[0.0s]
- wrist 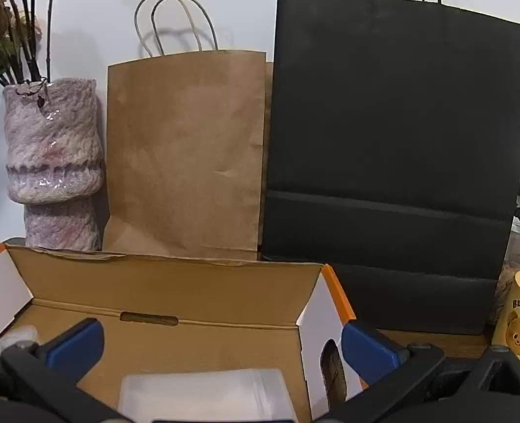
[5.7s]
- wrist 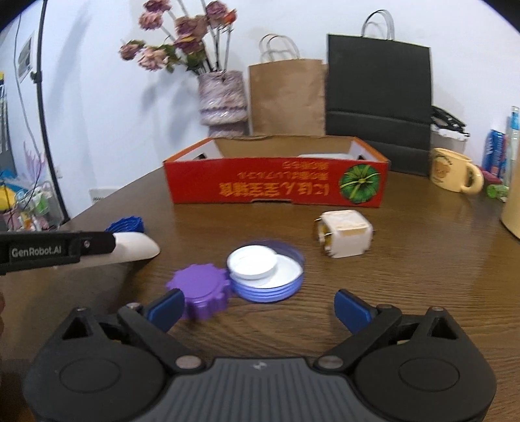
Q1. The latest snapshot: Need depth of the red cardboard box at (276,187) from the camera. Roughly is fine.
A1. 13 inches

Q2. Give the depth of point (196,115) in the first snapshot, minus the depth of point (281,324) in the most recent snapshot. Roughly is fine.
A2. 8 inches

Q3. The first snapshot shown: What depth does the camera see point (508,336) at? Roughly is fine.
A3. 11 inches

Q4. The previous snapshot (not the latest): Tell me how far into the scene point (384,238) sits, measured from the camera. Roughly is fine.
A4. 13 inches

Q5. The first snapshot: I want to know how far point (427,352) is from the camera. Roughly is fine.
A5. 3 inches

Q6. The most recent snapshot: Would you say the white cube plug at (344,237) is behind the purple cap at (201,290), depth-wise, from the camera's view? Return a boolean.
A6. True

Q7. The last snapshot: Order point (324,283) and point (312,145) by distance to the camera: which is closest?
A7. Point (324,283)

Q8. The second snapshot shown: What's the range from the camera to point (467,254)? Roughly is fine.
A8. 9 inches

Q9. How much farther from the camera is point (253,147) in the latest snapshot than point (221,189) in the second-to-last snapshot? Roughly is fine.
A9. 6 inches

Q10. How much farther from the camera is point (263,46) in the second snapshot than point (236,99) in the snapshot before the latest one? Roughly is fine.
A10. 6 inches

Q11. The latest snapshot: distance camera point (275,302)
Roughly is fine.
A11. 7 inches

